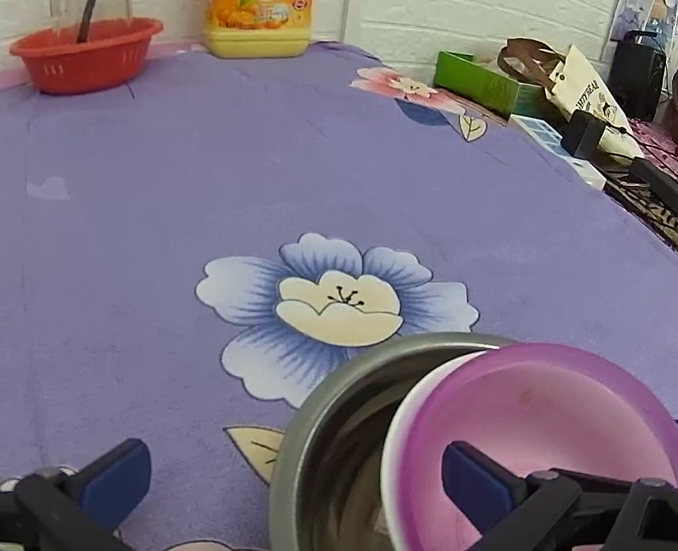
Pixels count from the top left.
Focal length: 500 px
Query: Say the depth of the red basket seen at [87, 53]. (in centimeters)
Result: approx. 43 cm
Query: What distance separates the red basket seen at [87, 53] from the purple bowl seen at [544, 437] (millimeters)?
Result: approx. 515 mm
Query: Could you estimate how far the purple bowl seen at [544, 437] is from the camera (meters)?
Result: approx. 0.16 m
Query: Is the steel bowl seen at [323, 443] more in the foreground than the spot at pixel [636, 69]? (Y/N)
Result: Y
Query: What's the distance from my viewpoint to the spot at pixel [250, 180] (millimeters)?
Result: approx. 344 mm
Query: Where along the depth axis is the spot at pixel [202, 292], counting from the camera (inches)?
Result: approx. 10 in
